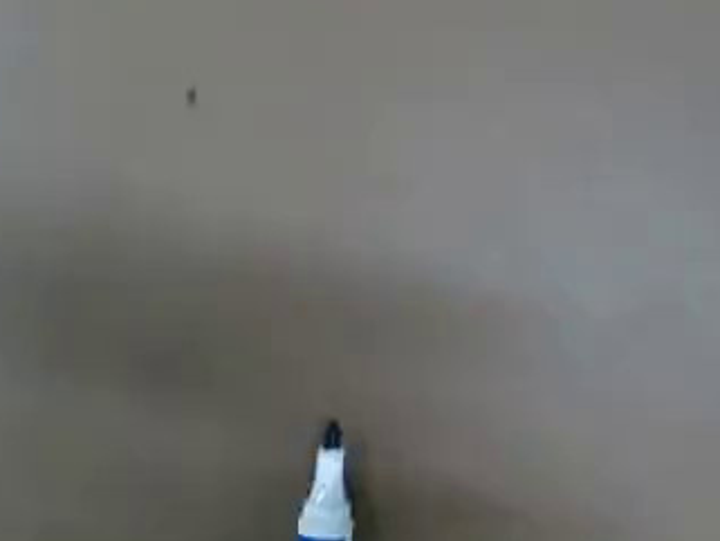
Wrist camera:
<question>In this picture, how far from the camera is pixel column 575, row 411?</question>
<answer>The camera is 23.1 centimeters from pixel column 575, row 411.</answer>
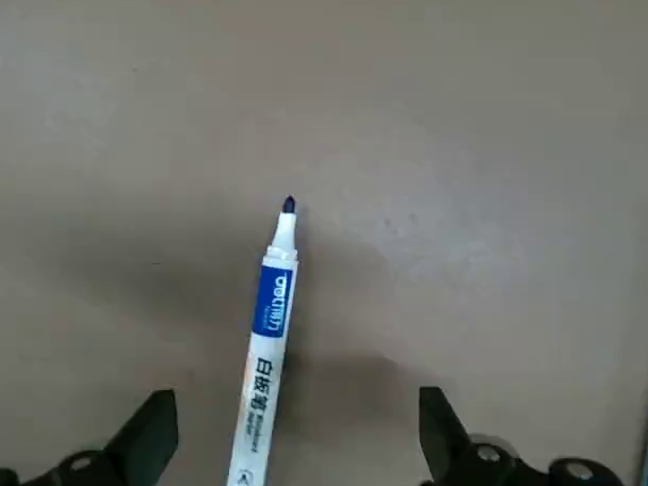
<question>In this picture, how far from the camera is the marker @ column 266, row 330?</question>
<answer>The camera is 16.7 centimeters from the marker @ column 266, row 330.</answer>
